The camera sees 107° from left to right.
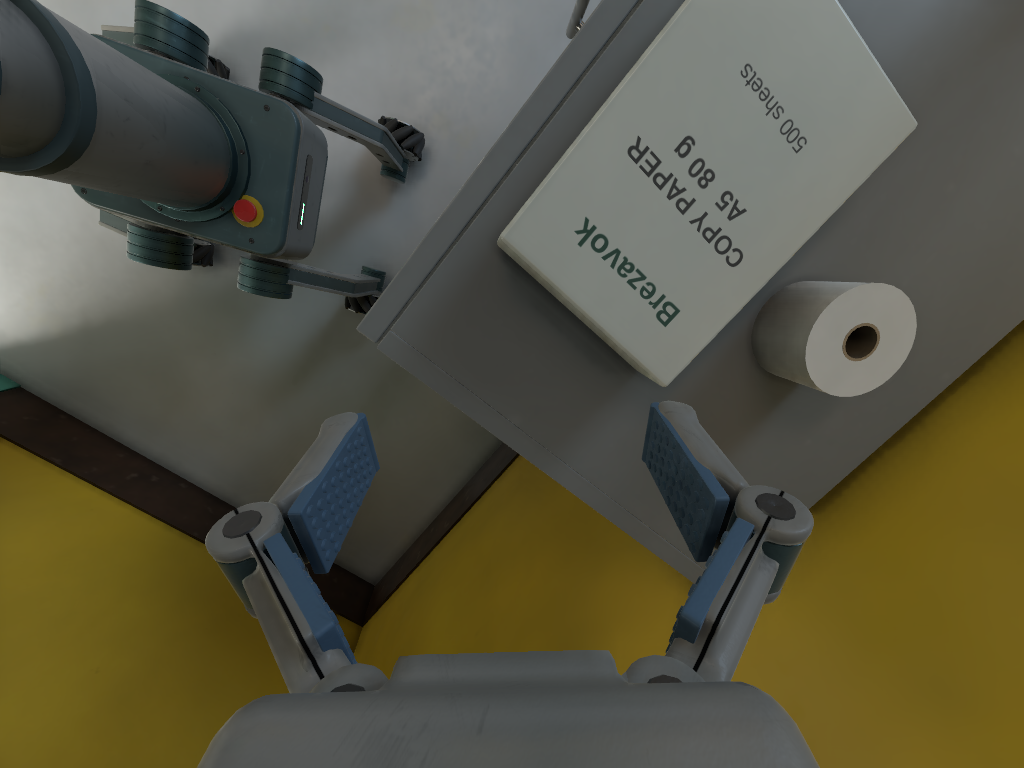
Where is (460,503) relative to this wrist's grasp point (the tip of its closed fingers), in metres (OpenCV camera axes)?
(-0.155, 0.345, 1.014)

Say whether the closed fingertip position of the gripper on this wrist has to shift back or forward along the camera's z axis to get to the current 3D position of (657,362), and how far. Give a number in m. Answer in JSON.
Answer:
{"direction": "forward", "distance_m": 0.119}

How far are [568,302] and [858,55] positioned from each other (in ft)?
0.68

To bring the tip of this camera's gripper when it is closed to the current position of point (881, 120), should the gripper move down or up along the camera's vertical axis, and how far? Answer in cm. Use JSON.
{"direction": "up", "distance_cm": 17.2}

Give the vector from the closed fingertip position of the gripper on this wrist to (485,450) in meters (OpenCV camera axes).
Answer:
(-0.083, 0.192, 1.060)

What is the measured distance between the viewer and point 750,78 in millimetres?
210

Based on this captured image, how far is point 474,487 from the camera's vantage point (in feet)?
3.74

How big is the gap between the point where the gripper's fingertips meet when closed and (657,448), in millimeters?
50

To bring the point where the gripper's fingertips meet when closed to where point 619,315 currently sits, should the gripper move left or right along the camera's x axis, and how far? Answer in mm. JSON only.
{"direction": "right", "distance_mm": 70}

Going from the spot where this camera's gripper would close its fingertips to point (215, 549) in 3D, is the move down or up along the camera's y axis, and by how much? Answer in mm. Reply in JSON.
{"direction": "down", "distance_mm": 18}

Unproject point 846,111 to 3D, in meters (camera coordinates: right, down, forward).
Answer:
(0.193, -0.157, 0.219)

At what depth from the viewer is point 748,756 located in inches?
1.60

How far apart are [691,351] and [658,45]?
17.2 cm

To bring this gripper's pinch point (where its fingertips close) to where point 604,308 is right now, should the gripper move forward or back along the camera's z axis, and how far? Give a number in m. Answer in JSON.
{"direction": "forward", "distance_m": 0.105}

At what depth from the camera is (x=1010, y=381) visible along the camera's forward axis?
0.31 metres

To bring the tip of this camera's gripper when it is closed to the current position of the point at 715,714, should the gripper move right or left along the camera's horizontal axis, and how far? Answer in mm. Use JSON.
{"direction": "right", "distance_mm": 25}

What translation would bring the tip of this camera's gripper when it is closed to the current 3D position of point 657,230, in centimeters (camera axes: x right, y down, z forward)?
(8.9, -11.1, 9.4)

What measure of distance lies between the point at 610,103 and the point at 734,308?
14.4 centimetres

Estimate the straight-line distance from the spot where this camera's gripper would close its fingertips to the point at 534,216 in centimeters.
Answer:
14.6

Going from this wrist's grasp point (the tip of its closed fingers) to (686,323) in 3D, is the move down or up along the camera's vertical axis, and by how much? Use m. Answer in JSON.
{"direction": "up", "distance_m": 0.058}
